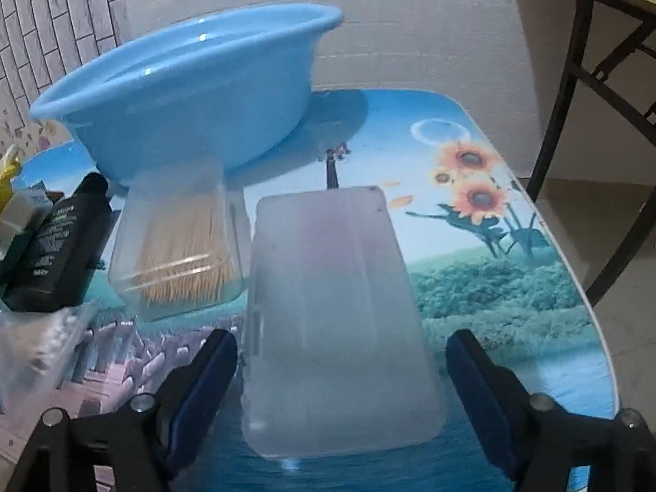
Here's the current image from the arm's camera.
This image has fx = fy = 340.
Question: Suppose the picture is rotated 270 degrees clockwise. Is the toothpick box near (179, 250) then in the bottom or top half?
A: bottom
B: top
Answer: A

Question: Suppose the toothpick box near (179, 250) gets flicked horizontally so it leaves the picture as soon as possible. Does it go left or right?
A: left
B: right
Answer: A

